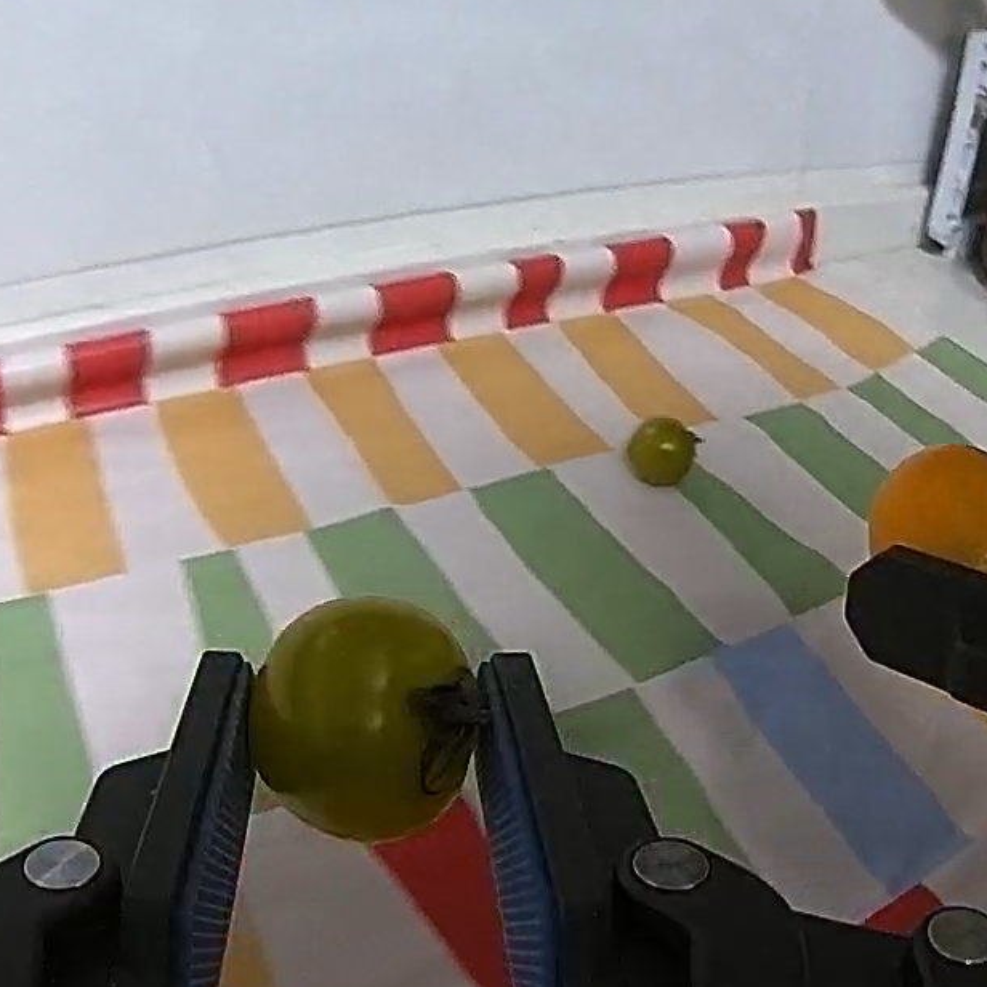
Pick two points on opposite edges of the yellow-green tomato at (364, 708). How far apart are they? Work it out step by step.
Actual size ≈ 2.9 cm
Endpoints: (341, 836), (384, 600)
Apparent size = √((384 - 341)² + (836 - 600)²) = 240 px
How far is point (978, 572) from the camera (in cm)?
12.5
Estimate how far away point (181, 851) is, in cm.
8.3
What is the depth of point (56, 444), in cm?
42.0
